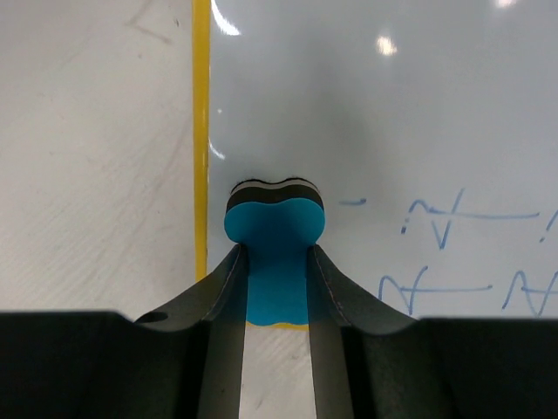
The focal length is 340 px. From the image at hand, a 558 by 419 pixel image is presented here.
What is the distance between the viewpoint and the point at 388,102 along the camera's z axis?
0.14 meters

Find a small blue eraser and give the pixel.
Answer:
(275, 223)

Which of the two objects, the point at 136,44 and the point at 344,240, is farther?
the point at 136,44

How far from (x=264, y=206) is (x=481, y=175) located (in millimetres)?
103

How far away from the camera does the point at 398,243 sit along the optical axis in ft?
0.57

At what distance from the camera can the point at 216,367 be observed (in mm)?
74

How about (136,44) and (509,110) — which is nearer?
(509,110)

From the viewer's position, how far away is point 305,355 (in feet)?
0.72

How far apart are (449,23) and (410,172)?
6.1 cm

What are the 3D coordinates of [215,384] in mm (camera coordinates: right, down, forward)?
(-14, 37, 73)

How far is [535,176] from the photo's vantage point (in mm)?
155

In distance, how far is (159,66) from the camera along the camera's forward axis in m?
0.22

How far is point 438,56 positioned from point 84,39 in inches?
8.25

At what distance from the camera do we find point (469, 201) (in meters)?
0.16

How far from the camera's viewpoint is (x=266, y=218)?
0.14m

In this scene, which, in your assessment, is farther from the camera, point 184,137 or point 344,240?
point 184,137

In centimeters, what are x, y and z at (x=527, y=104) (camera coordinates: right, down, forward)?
(10.4, -4.6, 14.1)

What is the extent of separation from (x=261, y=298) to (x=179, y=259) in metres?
0.08
